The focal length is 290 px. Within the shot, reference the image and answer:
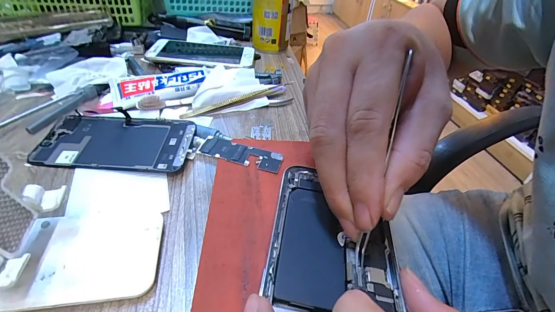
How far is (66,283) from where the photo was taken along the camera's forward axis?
0.17 m

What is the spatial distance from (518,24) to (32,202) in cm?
41.0

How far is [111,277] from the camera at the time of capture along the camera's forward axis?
18.2 cm

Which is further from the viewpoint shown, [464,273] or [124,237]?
[464,273]

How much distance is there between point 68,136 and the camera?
28.2 centimetres

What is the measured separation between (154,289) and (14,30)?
49.3 centimetres

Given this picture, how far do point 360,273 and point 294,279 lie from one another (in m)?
0.04

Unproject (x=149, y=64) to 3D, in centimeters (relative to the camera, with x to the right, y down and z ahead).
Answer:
(-18.8, -13.4, 42.6)

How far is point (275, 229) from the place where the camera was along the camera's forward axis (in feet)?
0.56

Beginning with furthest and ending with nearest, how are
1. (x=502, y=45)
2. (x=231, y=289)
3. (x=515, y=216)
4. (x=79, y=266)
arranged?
(x=515, y=216)
(x=502, y=45)
(x=79, y=266)
(x=231, y=289)

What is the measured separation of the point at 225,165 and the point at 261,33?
0.33 meters

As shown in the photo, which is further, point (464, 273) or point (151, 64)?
point (151, 64)

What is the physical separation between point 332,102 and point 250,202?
3.42 inches

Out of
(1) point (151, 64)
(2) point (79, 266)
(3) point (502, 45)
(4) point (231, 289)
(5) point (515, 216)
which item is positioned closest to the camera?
(4) point (231, 289)

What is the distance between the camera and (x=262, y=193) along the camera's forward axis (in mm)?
203

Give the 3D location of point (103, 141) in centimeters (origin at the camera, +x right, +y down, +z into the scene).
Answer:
(-16.9, -1.4, 28.2)

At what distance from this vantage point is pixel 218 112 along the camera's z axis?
346 millimetres

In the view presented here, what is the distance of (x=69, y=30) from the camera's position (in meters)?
0.44

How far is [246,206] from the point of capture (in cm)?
19.3

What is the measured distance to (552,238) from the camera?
0.24m

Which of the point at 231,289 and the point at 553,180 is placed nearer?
the point at 231,289

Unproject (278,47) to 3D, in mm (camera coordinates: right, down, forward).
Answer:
(2, -183, 495)

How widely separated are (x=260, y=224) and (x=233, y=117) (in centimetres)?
18.7
